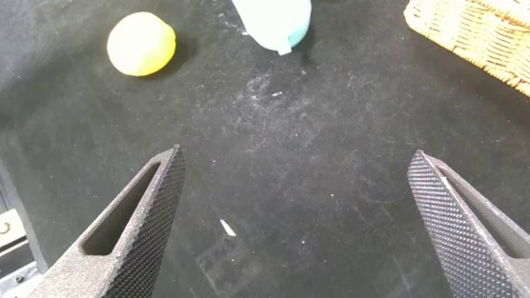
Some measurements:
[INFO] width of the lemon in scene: 79 mm
